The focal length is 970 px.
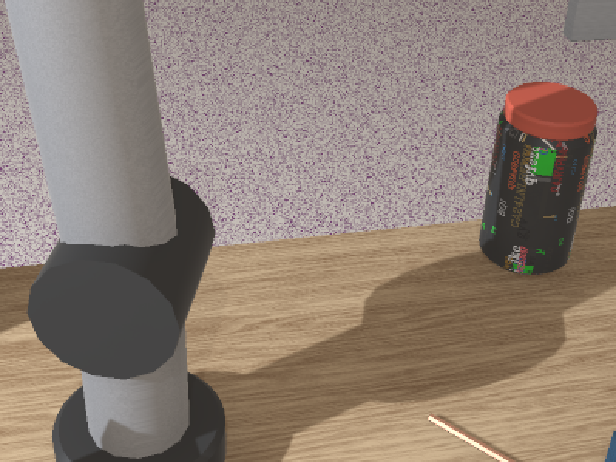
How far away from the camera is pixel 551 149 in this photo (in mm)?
717

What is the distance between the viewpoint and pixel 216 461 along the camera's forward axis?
0.602 m

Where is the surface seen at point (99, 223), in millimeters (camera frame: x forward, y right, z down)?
(486, -103, -4)

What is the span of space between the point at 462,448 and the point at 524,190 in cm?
21.1

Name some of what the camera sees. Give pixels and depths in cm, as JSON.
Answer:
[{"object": "jar", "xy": [538, 176], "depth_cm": 73.3}]

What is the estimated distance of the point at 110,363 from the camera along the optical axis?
52.3 centimetres

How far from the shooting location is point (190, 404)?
2.035 feet

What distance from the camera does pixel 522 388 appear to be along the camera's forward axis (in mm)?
689

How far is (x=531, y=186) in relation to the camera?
739mm

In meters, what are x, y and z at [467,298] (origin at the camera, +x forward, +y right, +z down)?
(0.767, 0.125, 0.053)

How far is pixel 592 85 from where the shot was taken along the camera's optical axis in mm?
2615

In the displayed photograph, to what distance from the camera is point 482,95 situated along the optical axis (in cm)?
254.7
